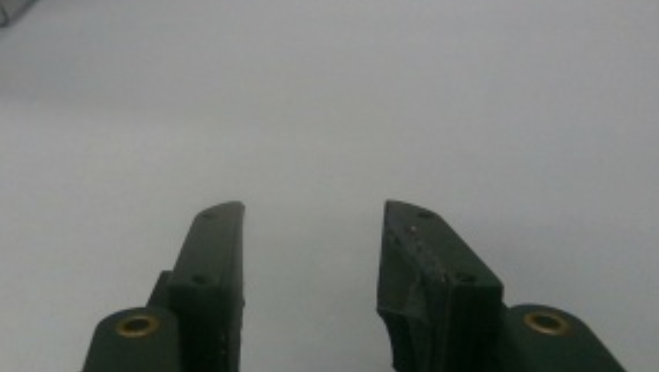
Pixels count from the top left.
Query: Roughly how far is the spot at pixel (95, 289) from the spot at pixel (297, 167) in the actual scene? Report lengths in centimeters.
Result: I get 8.2 cm.
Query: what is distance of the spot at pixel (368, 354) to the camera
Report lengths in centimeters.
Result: It's about 13.3 cm away.
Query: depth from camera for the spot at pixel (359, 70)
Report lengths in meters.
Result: It's about 0.225 m away.
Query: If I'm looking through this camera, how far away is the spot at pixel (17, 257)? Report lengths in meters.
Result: 0.163 m, roughly.
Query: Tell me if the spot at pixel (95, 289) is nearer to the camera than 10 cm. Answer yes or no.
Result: no
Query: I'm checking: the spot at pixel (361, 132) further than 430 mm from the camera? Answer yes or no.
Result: no
